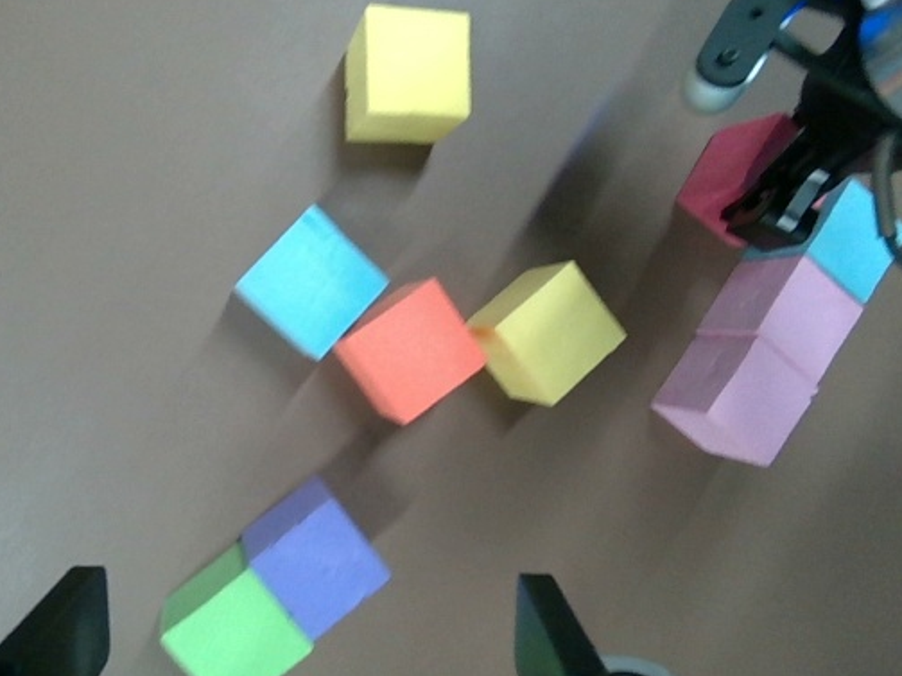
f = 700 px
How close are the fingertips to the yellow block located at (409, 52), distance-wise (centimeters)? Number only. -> 32.0
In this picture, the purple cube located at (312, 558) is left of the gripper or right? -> left
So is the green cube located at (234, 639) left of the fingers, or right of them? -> left
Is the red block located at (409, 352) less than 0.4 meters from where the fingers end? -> yes
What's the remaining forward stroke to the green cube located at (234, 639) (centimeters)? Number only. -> 20.4
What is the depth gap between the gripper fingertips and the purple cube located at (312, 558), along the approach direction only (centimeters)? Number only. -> 21.5
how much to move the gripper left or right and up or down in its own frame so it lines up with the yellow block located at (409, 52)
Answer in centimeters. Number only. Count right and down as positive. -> (3.9, -20.6)
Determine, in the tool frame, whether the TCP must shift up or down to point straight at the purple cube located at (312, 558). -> down
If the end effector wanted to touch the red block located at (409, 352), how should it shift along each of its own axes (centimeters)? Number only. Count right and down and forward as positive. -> (4.0, -3.8, 23.5)
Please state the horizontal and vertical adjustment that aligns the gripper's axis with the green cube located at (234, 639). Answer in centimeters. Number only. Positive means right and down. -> (-5.7, 11.6)
